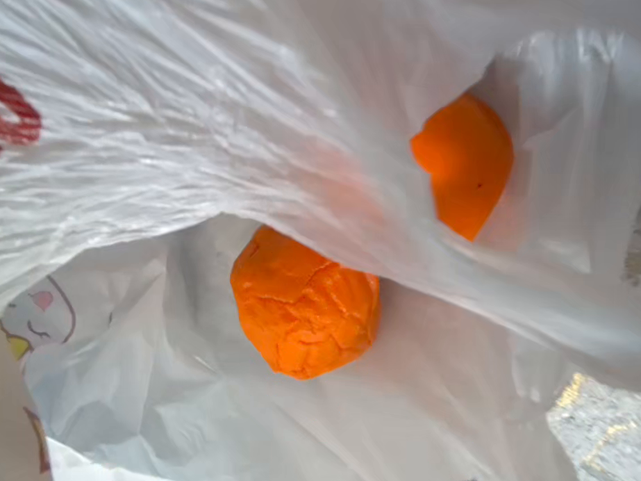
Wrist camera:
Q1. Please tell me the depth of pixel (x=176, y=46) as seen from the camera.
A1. About 4 in

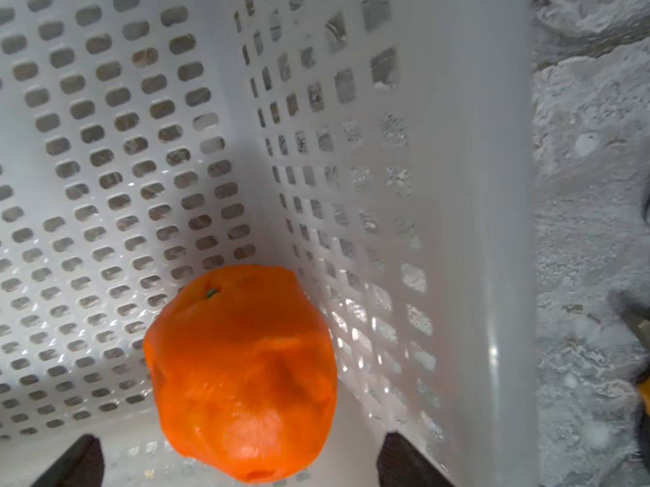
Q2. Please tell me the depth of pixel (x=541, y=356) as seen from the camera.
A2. About 9 in

